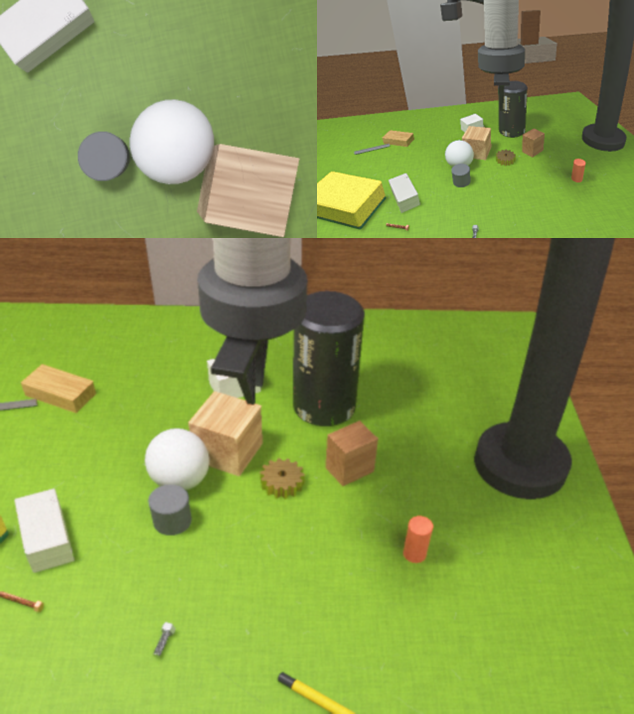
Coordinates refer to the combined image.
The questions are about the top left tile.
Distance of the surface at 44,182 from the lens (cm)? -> 28.2
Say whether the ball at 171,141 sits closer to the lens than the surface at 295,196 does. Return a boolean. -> True
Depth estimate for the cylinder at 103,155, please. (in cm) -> 25.3
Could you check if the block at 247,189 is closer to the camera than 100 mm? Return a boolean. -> False
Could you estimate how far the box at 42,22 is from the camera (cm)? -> 26.8
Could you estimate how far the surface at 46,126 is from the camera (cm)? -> 28.7
